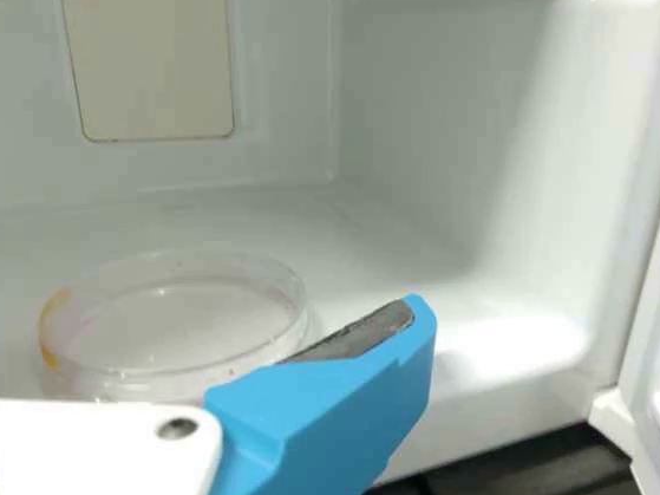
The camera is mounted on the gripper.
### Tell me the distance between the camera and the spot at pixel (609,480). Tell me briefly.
21.3 cm or so.

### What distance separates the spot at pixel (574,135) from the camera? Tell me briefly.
About 20.3 cm.

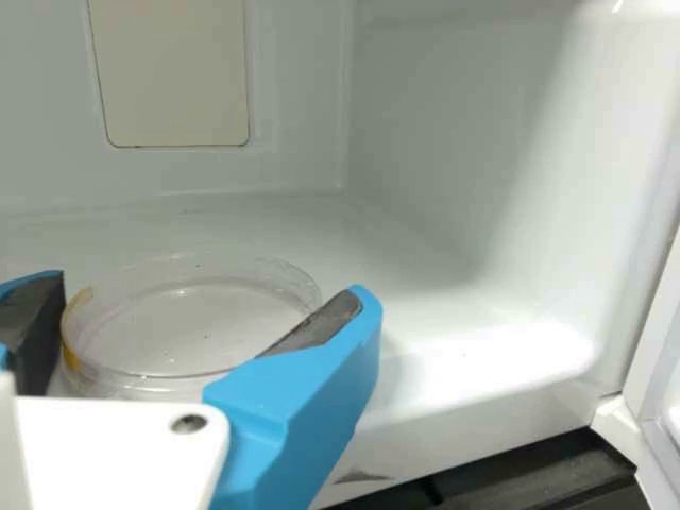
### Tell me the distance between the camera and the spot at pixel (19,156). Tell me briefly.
33.7 cm or so.

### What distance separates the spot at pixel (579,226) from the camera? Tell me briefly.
About 19.7 cm.

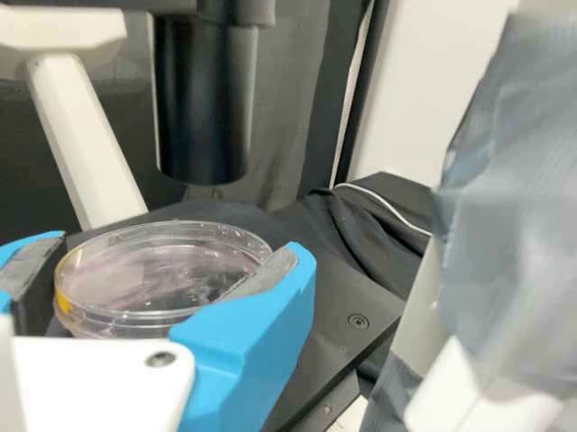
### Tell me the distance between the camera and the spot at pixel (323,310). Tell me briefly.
23.3 cm or so.

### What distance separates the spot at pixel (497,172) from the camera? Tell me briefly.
About 7.9 cm.

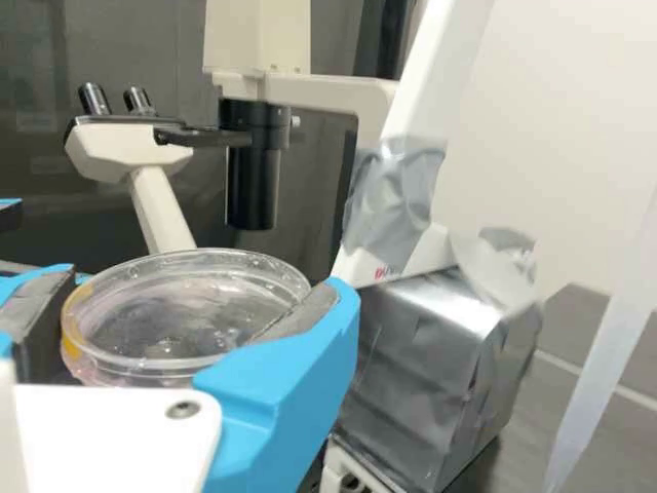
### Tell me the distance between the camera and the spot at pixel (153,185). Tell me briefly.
50.8 cm or so.

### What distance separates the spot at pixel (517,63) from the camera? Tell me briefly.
About 78.9 cm.

